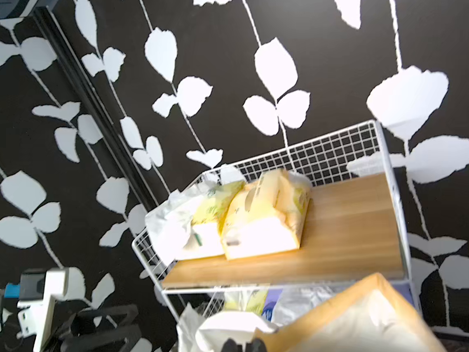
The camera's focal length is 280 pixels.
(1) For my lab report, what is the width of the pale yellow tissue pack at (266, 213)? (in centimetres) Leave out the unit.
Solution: 9
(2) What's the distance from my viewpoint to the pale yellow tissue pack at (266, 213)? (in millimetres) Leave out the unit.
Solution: 309
